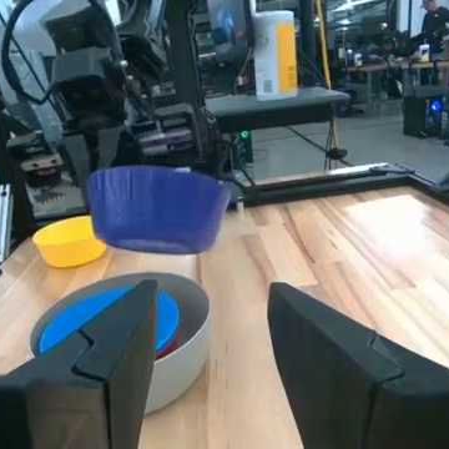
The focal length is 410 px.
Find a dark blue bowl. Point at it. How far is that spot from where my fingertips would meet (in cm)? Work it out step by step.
Where the fingertips would meet: pixel (221, 295), depth: about 10.9 cm
Dark blue bowl: pixel (156, 205), depth: about 25.9 cm
Ahead = object depth - fingertip depth = 25.9 - 10.9 = 15.0 cm
Right of the fingertips: about -2.7 cm
Down from the fingertips: about -3.2 cm
Straight-line distance = sqrt(ahead^2 + right^2 + down^2) = sqrt(15.0^2 + (-2.7)^2 + (-3.2)^2) = 15.6 cm
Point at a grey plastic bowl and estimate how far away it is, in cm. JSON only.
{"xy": [176, 368], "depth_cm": 30.0}
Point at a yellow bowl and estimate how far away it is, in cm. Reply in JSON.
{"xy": [70, 243], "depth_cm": 59.7}
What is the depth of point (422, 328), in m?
0.37
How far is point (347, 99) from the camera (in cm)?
108.7
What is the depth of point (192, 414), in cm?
31.4
